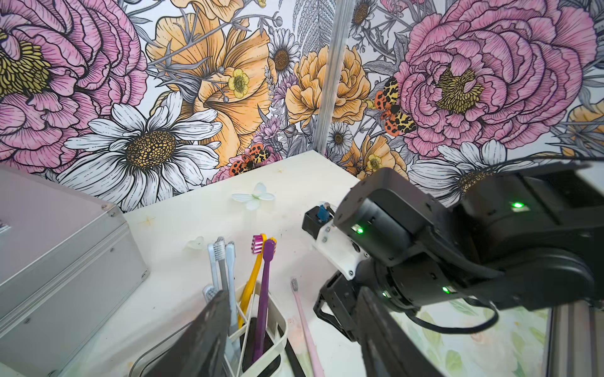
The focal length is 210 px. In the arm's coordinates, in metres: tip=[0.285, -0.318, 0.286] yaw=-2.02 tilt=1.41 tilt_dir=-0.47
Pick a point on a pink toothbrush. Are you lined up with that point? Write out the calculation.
Pink toothbrush: at (315, 365)
Going straight down, the gripper lands: below the image
Gap right in the image ≈ 0.060 m
Gap up in the image ≈ 0.055 m
Image right, in the arm's axes = (cos(yaw), sin(yaw)) = (cos(-2.02), sin(-2.02)) = (-0.434, -0.901)
Image up, in the arm's axes = (-sin(yaw), cos(yaw)) = (0.901, -0.434)
Move = gap right × image right + gap up × image up = 0.060 × (-0.434, -0.901) + 0.055 × (0.901, -0.434) = (0.024, -0.078) m
Goal = tip + move = (0.285, -0.318) + (0.024, -0.078) = (0.309, -0.396) m
Distance to move = √(0.024² + (-0.078)²) = 0.082 m
Lined up (within 0.02 m)? 0.082 ≥ 0.02, so no
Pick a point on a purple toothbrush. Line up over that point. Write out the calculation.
Purple toothbrush: at (269, 244)
Going straight down, the gripper lands: below the image
Gap right in the image ≈ -0.019 m
Gap up in the image ≈ 0.114 m
Image right, in the arm's axes = (cos(yaw), sin(yaw)) = (cos(-2.02), sin(-2.02)) = (-0.434, -0.901)
Image up, in the arm's axes = (-sin(yaw), cos(yaw)) = (0.901, -0.434)
Move = gap right × image right + gap up × image up = -0.019 × (-0.434, -0.901) + 0.114 × (0.901, -0.434) = (0.111, -0.032) m
Goal = tip + move = (0.285, -0.318) + (0.111, -0.032) = (0.396, -0.350) m
Distance to move = √(0.111² + (-0.032)²) = 0.116 m
Lined up to begin with (within 0.02 m)? 0.116 ≥ 0.02, so no
